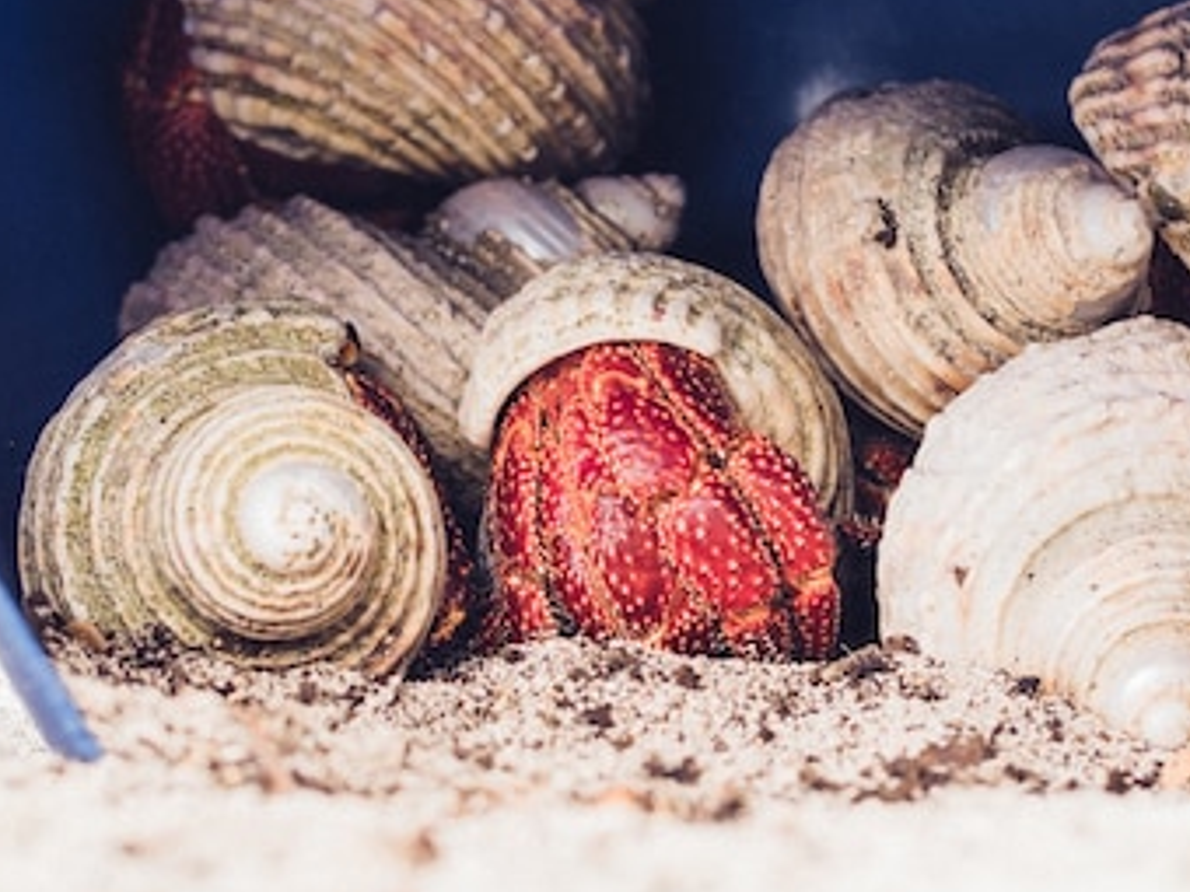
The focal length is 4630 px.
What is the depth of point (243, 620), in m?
0.546
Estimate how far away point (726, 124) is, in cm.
67.1
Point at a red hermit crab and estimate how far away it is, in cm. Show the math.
Location: (659, 463)
Endpoints: (537, 281), (789, 655)
Size in the image = √((789 − 537)² + (655 − 281)²) = 451 px
Physical size ≈ 5.5 cm
Distance from the camera = focal length × physical size / size in the image = 4630 × 5.5 / 451 = 56.5 cm
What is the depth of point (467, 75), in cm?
60.8
